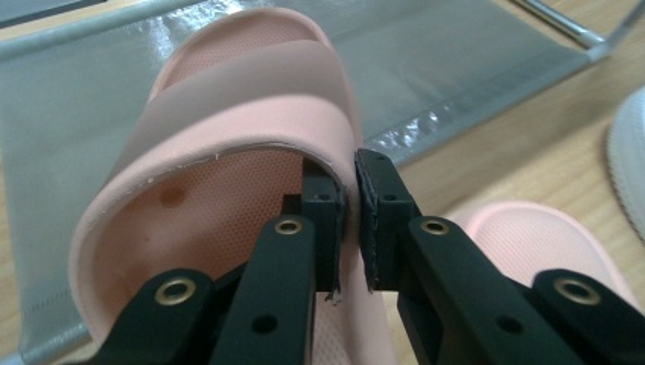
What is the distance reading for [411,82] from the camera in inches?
10.25

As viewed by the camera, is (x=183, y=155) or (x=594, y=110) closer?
(x=183, y=155)

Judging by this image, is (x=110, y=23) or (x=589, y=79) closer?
(x=589, y=79)

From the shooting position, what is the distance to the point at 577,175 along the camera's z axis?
22.0 centimetres

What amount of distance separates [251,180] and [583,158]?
0.744ft

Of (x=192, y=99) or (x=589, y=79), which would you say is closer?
(x=192, y=99)

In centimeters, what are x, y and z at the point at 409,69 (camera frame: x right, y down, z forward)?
(7.1, -9.3, 26.9)

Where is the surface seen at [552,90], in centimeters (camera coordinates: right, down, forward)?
(18.4, -7.4, 26.1)

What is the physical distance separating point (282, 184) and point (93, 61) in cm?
22.9

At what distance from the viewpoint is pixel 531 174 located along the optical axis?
0.220m

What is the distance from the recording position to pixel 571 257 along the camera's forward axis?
0.159 metres

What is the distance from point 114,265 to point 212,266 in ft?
0.131

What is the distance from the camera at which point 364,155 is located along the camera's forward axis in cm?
11.2

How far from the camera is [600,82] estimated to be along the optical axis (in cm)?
26.7

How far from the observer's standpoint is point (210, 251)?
5.64 inches

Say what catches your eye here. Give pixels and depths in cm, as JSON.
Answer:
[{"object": "grey shelf", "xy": [457, 61], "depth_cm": 27.5}]

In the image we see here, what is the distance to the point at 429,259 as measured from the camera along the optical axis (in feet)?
0.216

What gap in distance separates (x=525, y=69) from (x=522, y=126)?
0.064 meters
